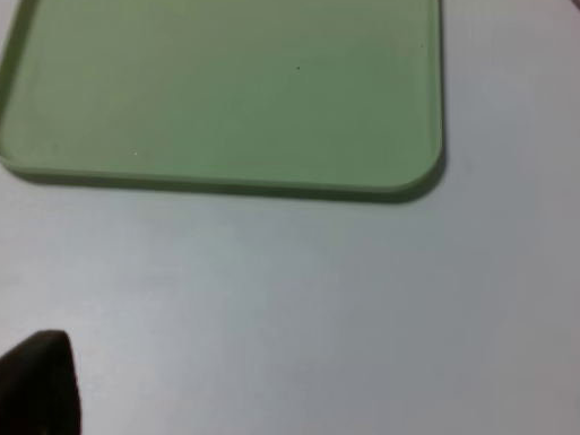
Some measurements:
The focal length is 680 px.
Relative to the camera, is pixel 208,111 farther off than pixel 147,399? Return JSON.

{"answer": true}

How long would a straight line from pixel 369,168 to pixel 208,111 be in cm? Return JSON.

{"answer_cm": 9.9}

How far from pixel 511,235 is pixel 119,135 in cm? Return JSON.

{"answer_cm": 22.1}

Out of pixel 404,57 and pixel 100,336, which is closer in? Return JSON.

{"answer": "pixel 100,336"}

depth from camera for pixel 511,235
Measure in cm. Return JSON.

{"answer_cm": 35.5}

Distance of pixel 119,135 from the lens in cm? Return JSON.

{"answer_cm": 39.0}

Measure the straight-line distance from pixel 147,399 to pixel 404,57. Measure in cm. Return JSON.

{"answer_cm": 23.8}

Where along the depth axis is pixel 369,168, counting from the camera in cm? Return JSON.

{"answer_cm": 37.2}

